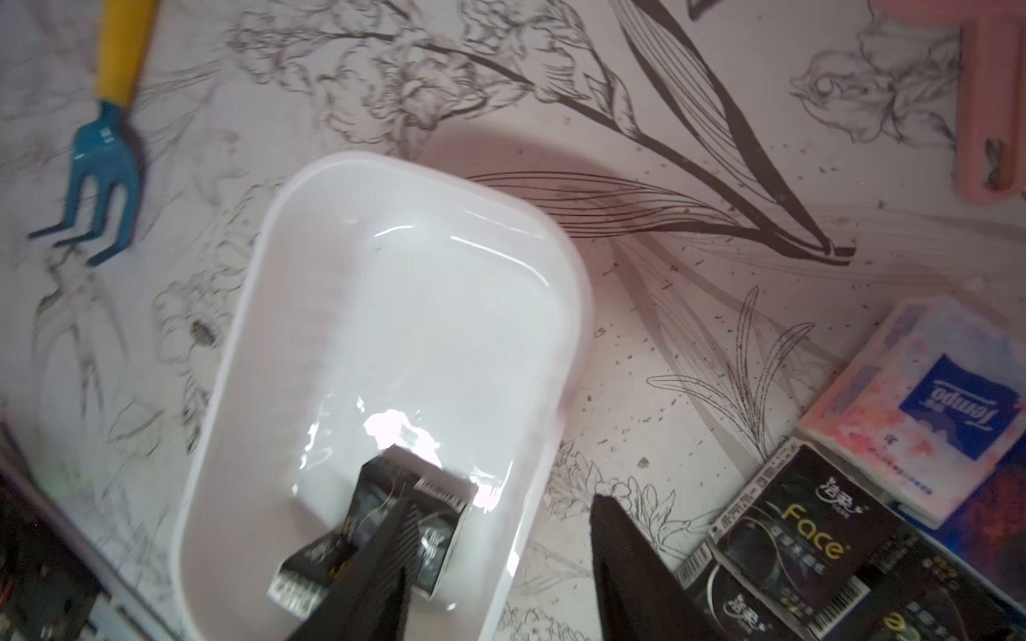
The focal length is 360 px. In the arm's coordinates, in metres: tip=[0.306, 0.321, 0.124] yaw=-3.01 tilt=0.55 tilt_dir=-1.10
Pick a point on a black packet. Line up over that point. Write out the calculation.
Black packet: at (803, 528)
Where the gripper would land: (547, 418)
Offset right in the picture ~ 0.117 m
Offset up in the picture ~ -0.036 m
Picture right, in the arm's axes = (cos(yaw), sin(yaw)) = (cos(-3.01), sin(-3.01)) = (-0.991, -0.131)
Picture up, in the arm's axes = (-sin(yaw), cos(yaw)) = (0.131, -0.991)
Move = offset right * picture right + offset up * picture up = 0.117 * (-0.991, -0.131) + (-0.036) * (0.131, -0.991) = (-0.121, 0.020) m
Goal = tip + move = (0.306, 0.321) + (-0.121, 0.020) = (0.185, 0.341) m
Distance to move = sqrt((-0.121)**2 + 0.020**2) = 0.123 m
Lined up already (within 0.02 m)? 0.123 >= 0.02, so no
